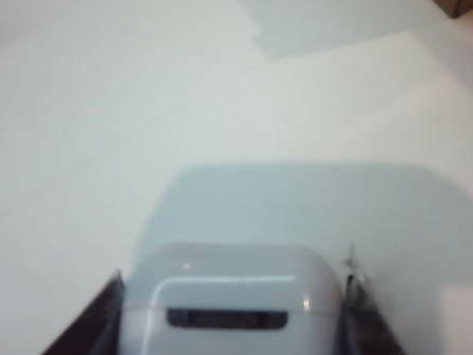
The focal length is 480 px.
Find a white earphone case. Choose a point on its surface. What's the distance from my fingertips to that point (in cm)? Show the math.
Where the fingertips would meet: at (233, 299), depth ≈ 9.5 cm
White earphone case: at (232, 301), depth ≈ 8.2 cm
Ahead = object depth − fingertip depth = 8.2 − 9.5 = -1.3 cm
Right of the fingertips ≈ 0.1 cm
Down from the fingertips ≈ -0.5 cm
Straight-line distance = √(ahead² + right² + down²) = √((-1.3)² + 0.1² + (-0.5)²) = 1.4 cm
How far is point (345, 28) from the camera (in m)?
0.147
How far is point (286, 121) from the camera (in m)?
0.132
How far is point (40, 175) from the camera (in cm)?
12.5
